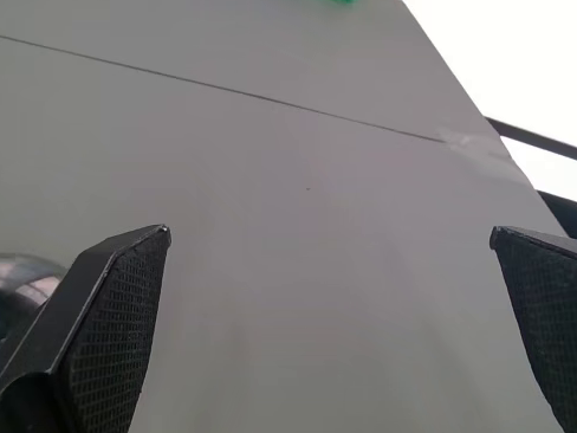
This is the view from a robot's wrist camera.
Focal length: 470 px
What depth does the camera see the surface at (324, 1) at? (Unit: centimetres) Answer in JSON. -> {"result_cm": 55.8}
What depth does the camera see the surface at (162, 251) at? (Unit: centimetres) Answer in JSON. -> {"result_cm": 9.6}
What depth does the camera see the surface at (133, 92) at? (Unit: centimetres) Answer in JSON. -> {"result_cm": 26.4}
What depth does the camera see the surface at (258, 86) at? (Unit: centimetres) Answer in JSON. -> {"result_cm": 32.1}
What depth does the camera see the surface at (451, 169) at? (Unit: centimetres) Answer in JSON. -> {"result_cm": 33.5}
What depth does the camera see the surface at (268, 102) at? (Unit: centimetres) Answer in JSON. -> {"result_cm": 31.1}
